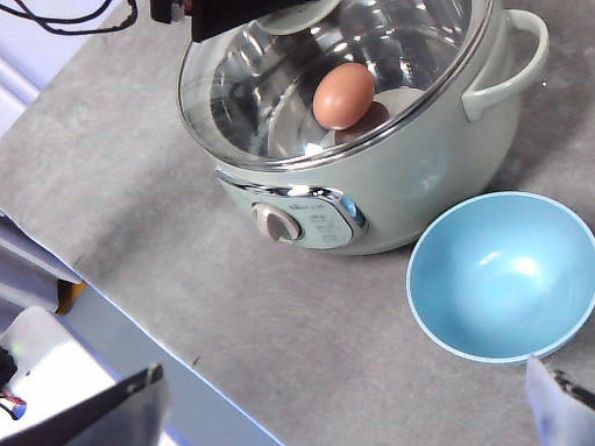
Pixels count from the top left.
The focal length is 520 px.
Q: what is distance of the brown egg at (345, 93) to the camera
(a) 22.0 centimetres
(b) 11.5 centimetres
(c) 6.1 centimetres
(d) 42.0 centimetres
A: (d) 42.0 centimetres
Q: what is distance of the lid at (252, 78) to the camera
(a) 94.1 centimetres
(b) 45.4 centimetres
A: (b) 45.4 centimetres
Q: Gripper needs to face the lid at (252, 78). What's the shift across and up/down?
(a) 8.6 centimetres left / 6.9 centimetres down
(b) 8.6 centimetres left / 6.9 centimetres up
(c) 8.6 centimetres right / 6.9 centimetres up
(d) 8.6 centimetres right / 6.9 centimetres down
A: (b) 8.6 centimetres left / 6.9 centimetres up
